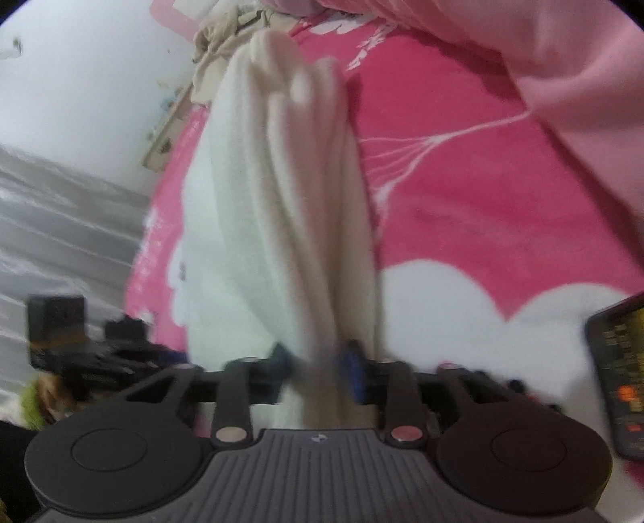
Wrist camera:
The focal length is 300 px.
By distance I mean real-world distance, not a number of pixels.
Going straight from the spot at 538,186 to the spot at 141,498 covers 192 mm.
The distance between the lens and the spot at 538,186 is 123 mm.
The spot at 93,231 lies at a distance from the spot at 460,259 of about 1695 mm.
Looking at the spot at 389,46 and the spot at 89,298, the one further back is the spot at 89,298.
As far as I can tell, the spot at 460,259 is 148 mm from the camera.
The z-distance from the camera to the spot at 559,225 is 112 mm.
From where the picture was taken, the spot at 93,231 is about 1245 mm away.
